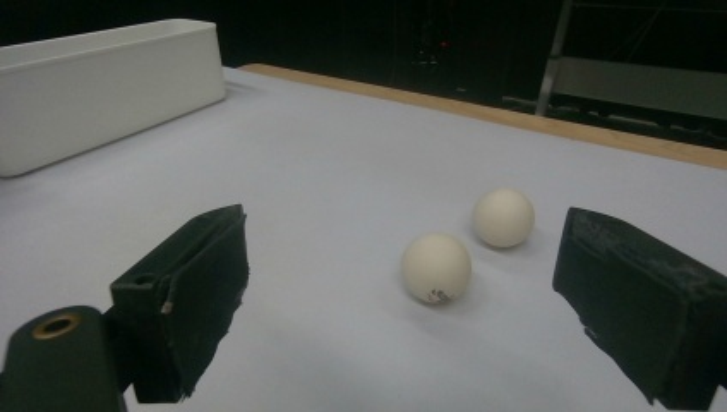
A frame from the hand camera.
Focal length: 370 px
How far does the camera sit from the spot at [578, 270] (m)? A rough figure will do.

Its depth is about 0.08 metres.

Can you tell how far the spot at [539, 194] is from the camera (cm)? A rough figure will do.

Depth: 31 centimetres.

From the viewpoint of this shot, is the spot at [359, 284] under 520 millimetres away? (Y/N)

Y

